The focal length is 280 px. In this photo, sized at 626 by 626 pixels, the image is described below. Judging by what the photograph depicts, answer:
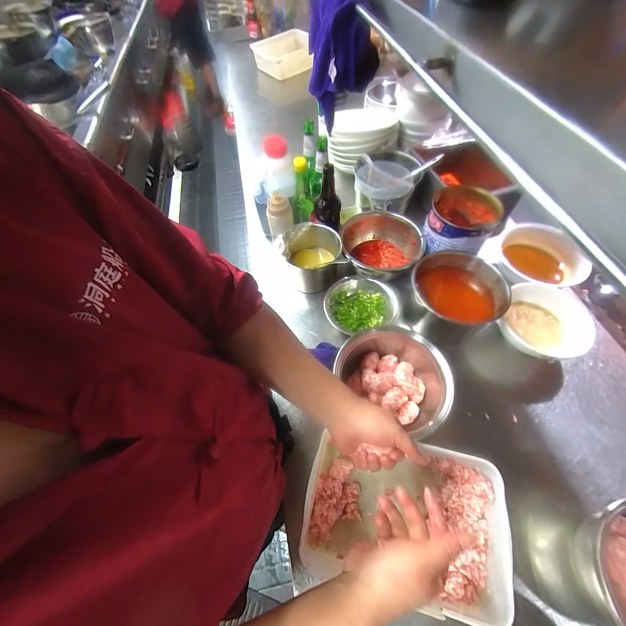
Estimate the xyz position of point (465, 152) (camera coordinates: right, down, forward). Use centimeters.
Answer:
(45.5, -47.9, 83.6)

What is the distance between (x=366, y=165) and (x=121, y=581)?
93.2 cm

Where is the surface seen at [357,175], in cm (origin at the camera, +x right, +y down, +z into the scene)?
(12.7, -39.5, 80.2)

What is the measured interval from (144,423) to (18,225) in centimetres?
14.7

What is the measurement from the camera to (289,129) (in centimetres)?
149.5

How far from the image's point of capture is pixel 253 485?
11.26 inches

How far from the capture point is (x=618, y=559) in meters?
0.426

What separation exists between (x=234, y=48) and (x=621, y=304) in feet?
7.786

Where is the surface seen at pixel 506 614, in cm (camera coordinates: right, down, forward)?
(25.4, 39.6, 36.8)

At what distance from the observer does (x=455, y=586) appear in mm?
400

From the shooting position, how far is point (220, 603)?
239mm

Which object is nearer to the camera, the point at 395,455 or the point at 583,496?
the point at 395,455

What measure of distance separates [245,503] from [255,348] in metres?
0.165

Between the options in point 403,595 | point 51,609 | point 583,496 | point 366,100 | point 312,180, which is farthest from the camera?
point 366,100

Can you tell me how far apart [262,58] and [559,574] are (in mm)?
2210

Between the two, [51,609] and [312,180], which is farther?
[312,180]

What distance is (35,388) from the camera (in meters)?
0.155

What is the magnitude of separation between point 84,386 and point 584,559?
732 millimetres

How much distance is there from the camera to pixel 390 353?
25.12 inches

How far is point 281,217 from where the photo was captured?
2.345 ft

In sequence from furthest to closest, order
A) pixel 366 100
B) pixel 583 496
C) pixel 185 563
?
1. pixel 366 100
2. pixel 583 496
3. pixel 185 563

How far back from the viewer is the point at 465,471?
48.8 centimetres

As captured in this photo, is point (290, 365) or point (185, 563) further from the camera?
point (290, 365)
